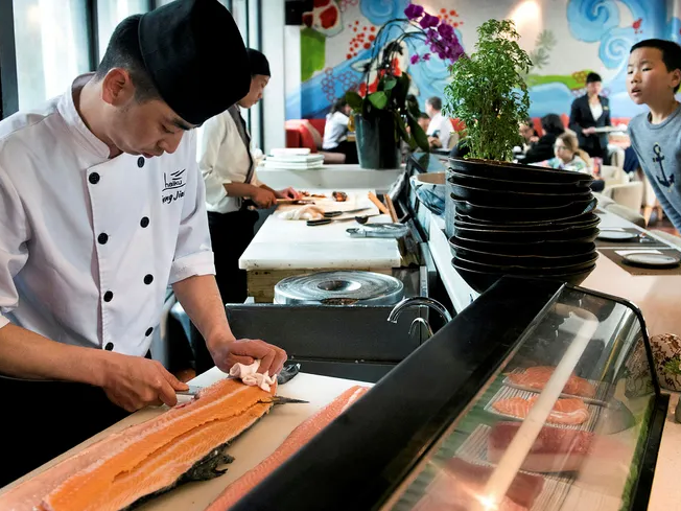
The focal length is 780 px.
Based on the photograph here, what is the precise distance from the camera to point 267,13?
12411mm

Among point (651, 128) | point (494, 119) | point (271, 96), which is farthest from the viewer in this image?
point (271, 96)

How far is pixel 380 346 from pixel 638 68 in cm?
219

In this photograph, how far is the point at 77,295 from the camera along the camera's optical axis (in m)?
1.74

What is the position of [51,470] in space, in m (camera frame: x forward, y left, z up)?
(1.20, 0.45, -0.33)

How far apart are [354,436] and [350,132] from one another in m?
10.7

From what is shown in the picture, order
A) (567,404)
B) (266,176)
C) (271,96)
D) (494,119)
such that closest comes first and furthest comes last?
(567,404)
(494,119)
(266,176)
(271,96)

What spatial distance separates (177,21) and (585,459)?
105 cm

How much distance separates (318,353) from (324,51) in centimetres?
1263

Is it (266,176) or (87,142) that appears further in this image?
(266,176)

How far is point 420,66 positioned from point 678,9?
16.0ft

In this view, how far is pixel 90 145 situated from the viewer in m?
1.71

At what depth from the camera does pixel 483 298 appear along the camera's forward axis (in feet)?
4.49

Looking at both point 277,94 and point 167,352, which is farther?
point 277,94

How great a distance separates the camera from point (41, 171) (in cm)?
166

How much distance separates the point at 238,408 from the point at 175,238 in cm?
65

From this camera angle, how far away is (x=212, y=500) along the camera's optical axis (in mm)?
1222

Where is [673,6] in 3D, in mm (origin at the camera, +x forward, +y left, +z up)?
(14366, -6155, 4600)

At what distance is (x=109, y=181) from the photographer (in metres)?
1.74

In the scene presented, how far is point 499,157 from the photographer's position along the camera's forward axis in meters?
2.53

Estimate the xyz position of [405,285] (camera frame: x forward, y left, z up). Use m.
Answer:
(3.08, -0.26, -0.12)

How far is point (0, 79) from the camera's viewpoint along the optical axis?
2424 mm

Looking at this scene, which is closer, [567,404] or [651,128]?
[567,404]
